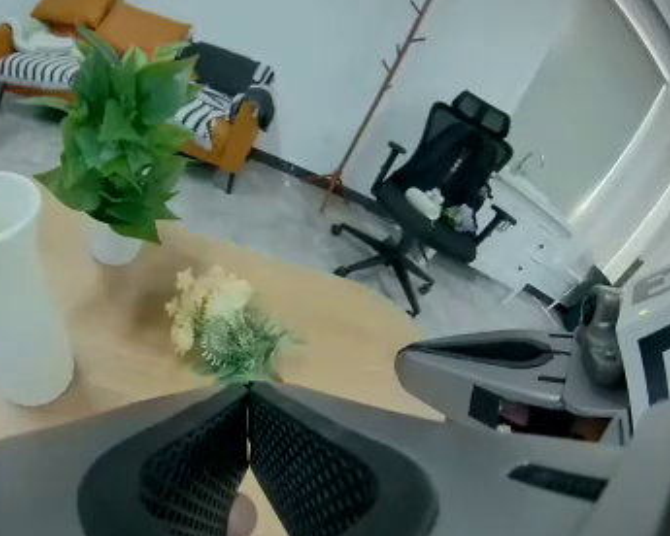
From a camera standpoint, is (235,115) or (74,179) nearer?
(74,179)

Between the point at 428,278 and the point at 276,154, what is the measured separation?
1.290 meters

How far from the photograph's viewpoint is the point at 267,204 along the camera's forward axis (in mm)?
1607

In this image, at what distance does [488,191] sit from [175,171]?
5.054ft

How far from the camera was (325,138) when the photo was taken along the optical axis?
6.294ft

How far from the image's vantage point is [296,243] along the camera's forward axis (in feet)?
4.902

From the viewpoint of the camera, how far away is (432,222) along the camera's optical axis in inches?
50.37

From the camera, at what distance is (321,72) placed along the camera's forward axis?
1.633m

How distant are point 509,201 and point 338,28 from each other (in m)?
1.472

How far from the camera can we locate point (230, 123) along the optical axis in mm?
1221

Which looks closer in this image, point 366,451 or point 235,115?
point 366,451

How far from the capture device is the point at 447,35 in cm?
153.5

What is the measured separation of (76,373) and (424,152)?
1.676m

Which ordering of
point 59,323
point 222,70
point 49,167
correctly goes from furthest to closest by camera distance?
point 222,70 → point 49,167 → point 59,323

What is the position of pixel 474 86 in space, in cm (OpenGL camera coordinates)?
(98.5, 114.4, -174.9)

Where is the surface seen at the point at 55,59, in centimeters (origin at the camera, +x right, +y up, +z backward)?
(-146.0, 116.1, -88.4)

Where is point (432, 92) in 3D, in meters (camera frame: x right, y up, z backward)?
(0.684, 1.105, -1.762)

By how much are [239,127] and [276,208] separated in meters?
0.534

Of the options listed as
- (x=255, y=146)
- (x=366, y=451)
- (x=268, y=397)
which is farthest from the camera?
(x=255, y=146)

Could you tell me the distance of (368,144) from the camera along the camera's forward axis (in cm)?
196.7

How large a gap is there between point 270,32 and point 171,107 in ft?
5.789

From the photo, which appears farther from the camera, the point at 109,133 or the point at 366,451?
the point at 109,133

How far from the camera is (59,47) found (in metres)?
0.923
